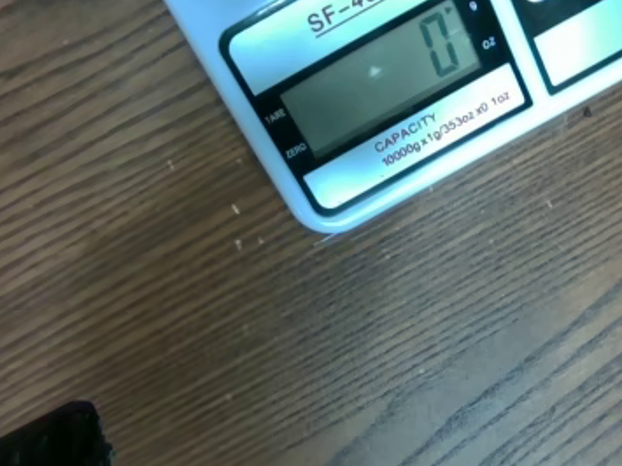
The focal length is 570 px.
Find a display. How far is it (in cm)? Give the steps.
Position in the image: (409, 63)
Opposite edges: (298, 125), (467, 32)
Size in the image = √((467 − 298)² + (125 − 32)²) = 193 px
Physical size ≈ 5.1 cm
Depth = focal length × physical size ÷ size in the image = 570 × 5.1 ÷ 193 = 15.1 cm
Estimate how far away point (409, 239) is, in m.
0.180
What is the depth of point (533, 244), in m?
0.185
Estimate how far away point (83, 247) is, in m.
0.169
